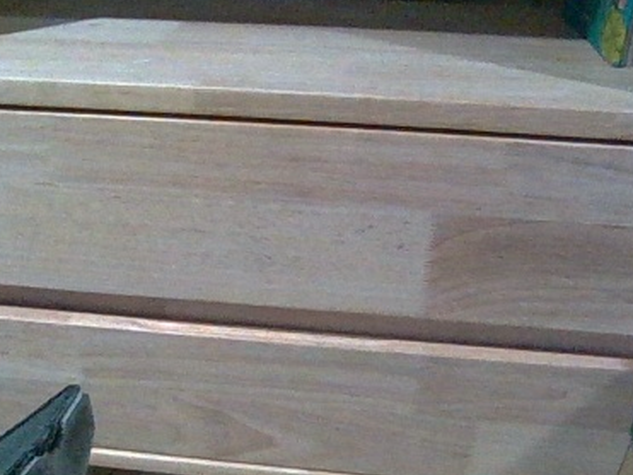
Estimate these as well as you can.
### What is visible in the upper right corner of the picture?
It is part of a green object with a yellow patch, possibly a box or package.

### what depth is the drawer fronts located at 268,221 at
42.2 centimetres

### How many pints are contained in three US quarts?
Six pints

### Given the surface at 572,325 and the surface at 24,441, return the one farther from the camera.
the surface at 572,325

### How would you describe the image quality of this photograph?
The image is somewhat soft and grainy, with dim, uneven lighting.

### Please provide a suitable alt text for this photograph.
A close view of a pale wooden chest of drawers, with part of a dark gripper at the edge.

### Can you tell how far the surface at 330,195 is from the camera?
41.0 centimetres

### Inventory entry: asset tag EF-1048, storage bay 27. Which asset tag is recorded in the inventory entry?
EF-1048

